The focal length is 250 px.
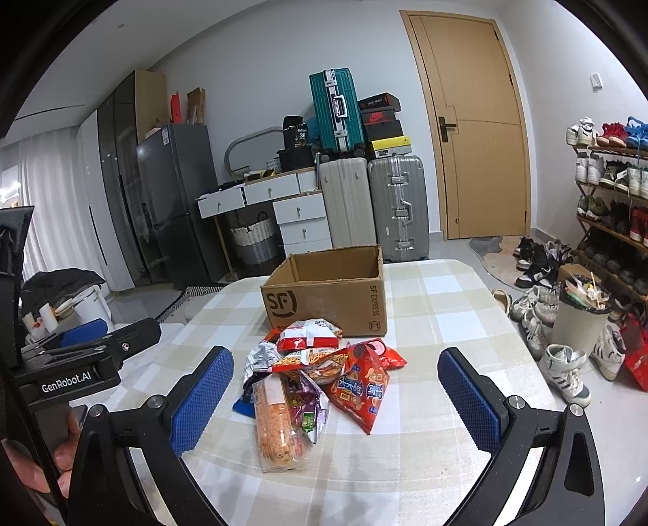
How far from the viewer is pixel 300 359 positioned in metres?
0.304

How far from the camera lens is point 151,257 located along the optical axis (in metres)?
2.318

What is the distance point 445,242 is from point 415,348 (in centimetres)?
208.2

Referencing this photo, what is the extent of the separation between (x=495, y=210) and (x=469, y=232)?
0.399m

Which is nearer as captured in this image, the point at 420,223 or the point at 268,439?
the point at 268,439

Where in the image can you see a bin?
[579, 320]

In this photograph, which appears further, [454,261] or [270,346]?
[454,261]

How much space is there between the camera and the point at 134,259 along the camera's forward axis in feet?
7.821

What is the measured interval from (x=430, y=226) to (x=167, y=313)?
2.645 metres

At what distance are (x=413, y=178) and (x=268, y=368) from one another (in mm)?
1570

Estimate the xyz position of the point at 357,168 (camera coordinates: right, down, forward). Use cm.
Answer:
(15.1, -76.4, 155.1)

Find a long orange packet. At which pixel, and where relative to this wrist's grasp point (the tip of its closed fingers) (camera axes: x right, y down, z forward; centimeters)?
[276, 425], offset (-6.8, 12.9, 11.7)

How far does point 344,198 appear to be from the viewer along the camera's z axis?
5.479 ft

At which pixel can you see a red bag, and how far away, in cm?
(361, 389), 28.2 cm

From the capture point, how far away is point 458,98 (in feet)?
5.348

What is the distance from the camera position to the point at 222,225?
2140 mm

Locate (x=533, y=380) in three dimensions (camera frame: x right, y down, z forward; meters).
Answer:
(0.301, 0.151, 0.264)

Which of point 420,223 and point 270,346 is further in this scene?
point 420,223

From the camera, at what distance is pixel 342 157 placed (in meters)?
1.618

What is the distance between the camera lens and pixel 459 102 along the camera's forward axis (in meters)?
1.653
